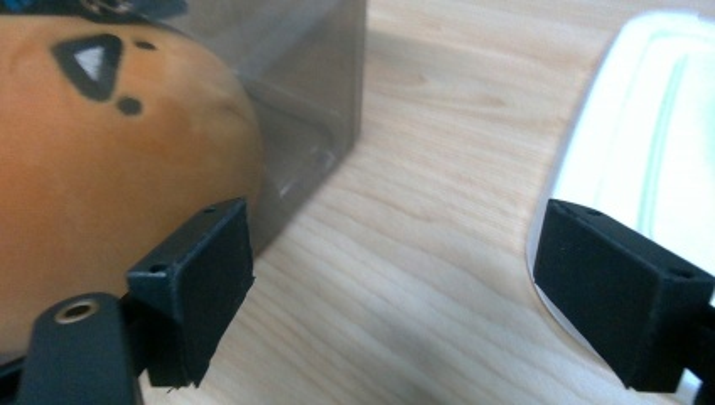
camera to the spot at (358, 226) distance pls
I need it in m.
The depth is 0.166 m.
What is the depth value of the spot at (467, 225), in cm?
It's roughly 16.3 cm from the lens.
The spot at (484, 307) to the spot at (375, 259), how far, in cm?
Looks like 4.7 cm.
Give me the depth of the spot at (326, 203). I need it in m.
It's 0.175 m away.
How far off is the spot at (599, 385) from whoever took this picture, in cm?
12.2 cm or so.
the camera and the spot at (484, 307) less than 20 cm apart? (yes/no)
Yes
